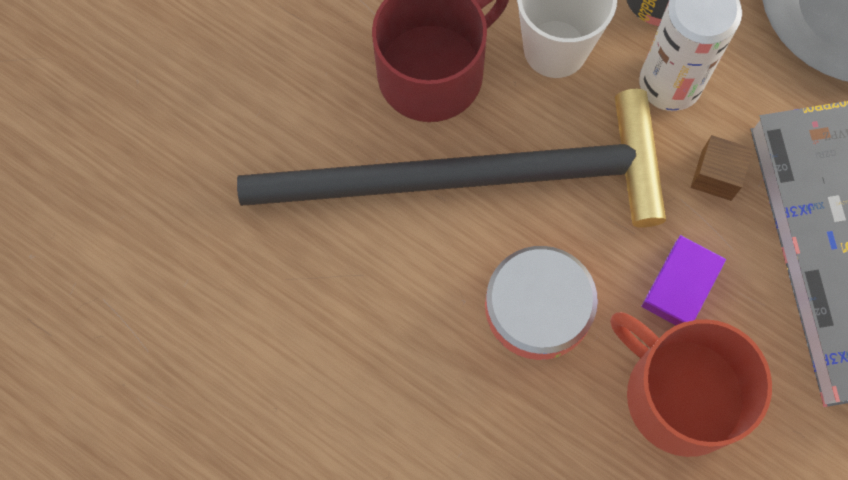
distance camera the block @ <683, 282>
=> Looks like 884 mm.
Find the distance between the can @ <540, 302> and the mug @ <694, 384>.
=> Around 137 mm, point to point.
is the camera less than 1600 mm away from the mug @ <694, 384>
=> yes
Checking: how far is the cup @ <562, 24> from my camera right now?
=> That's 966 mm.
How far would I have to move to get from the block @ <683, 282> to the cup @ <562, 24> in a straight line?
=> That's roughly 246 mm.
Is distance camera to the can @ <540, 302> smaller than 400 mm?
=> no
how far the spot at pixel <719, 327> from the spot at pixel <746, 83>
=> Best guess: 240 mm.
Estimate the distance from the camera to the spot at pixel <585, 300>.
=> Looks like 866 mm.
